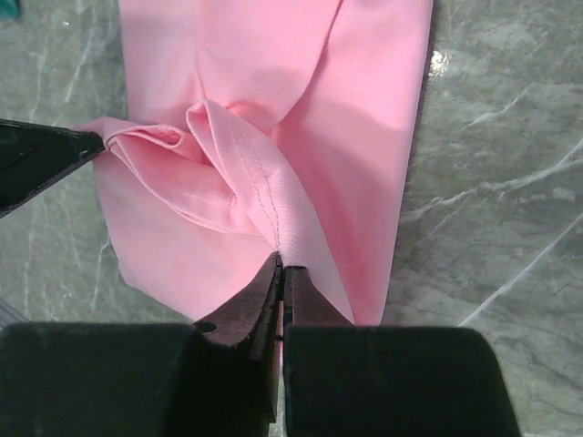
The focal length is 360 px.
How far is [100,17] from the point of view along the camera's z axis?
0.277m

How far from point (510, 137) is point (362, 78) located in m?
0.077

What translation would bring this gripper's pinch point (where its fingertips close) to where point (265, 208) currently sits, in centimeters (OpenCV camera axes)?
(-0.9, -2.2, 0.7)

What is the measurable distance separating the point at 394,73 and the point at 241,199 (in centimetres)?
9.7

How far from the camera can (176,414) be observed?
3.1 centimetres

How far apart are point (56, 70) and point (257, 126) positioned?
24.6cm

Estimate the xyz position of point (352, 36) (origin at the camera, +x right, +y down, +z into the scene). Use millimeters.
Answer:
(27, -90, 178)

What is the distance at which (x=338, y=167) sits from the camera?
205mm

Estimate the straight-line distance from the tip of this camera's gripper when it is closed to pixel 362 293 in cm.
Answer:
8.8

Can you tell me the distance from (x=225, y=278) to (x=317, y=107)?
0.137m

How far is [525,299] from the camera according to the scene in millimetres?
183

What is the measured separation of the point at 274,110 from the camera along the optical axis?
0.205 m

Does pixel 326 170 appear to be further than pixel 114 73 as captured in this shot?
No

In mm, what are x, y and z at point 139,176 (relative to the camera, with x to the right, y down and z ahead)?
(-94, -24, 211)

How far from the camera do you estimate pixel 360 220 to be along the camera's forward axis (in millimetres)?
208

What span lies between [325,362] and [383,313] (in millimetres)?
208

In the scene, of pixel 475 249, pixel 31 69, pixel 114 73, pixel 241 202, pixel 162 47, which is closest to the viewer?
pixel 241 202

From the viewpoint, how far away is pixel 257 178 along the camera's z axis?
0.536 ft

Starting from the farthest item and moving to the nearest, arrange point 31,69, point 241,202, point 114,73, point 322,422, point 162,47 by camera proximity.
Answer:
point 31,69
point 114,73
point 162,47
point 241,202
point 322,422

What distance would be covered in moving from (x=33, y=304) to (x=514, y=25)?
651 mm

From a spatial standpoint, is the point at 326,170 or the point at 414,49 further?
the point at 326,170

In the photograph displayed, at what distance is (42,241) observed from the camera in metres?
0.448

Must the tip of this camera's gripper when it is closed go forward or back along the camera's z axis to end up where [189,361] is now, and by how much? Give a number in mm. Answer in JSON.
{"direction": "back", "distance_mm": 115}

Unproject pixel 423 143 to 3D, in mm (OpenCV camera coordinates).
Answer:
(65, -38, 185)

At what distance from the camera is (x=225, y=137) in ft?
0.560

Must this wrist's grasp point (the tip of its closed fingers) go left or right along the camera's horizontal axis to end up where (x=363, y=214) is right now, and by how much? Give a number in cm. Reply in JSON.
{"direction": "right", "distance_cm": 4.3}

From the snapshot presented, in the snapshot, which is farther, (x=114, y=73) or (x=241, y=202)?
(x=114, y=73)
